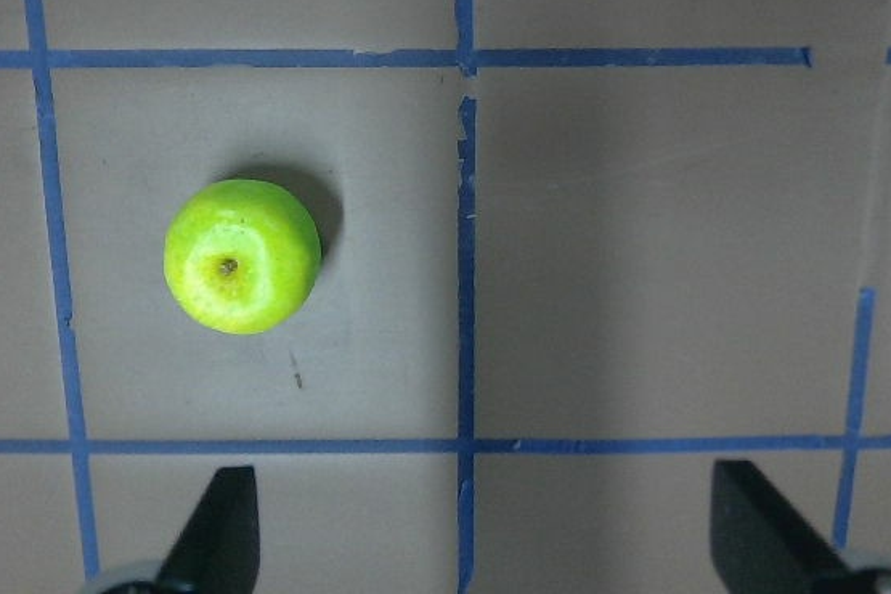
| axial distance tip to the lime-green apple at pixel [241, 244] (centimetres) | 22 |
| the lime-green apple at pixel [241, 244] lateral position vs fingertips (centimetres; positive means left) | 10 |
